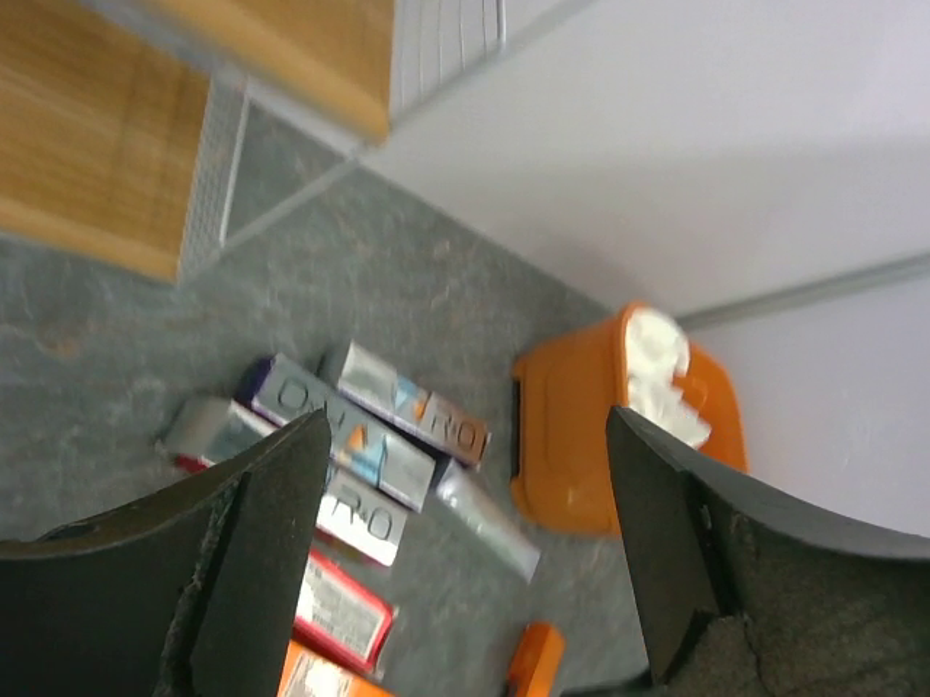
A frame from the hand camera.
Camera view: the silver carton at pixel (369, 381) left or right of the gripper? -> Left.
How far does the TCP still need to travel forward to reach the level of the silver carton at pixel (369, 381)? Don't use digits. -> Twenty-two centimetres.
